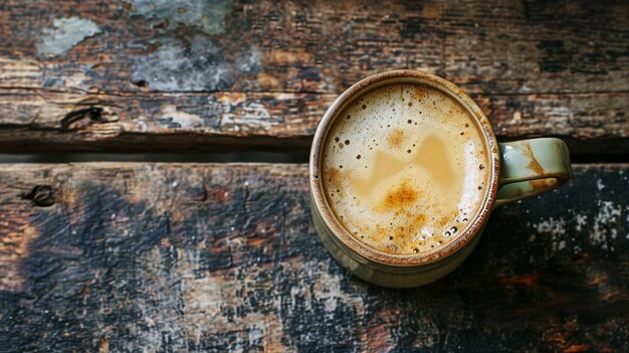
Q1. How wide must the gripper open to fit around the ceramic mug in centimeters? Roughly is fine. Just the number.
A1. 9

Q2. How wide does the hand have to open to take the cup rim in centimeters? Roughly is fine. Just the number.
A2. 9

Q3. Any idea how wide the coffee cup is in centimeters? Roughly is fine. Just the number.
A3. 10

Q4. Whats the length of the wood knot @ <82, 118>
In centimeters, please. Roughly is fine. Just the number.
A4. 2

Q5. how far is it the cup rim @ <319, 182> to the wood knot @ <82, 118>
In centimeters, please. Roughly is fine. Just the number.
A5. 14

